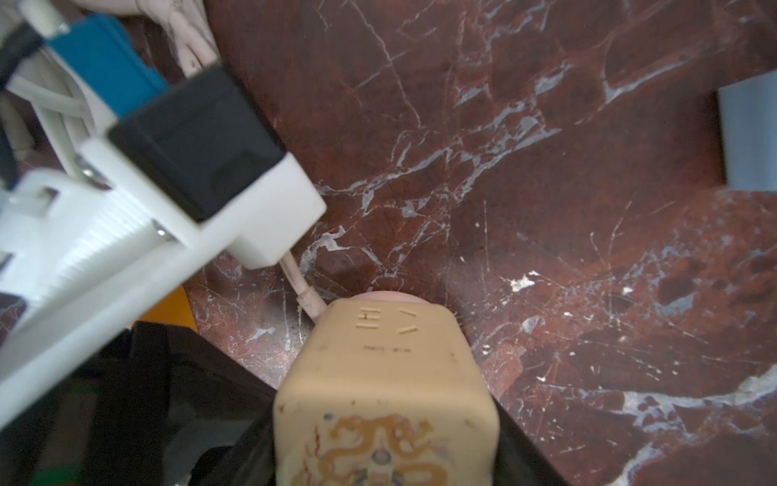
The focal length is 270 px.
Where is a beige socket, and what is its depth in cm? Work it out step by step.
Position in the image: (384, 410)
Edge pixels: (278, 392), (488, 392)
Size in pixels = 488 - 278 = 210 px
Real size: about 5.4 cm
Depth = focal length * real size / size in pixels = 270 * 5.4 / 210 = 6.9 cm
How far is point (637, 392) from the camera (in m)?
0.15
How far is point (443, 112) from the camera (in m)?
0.14
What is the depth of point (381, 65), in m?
0.13
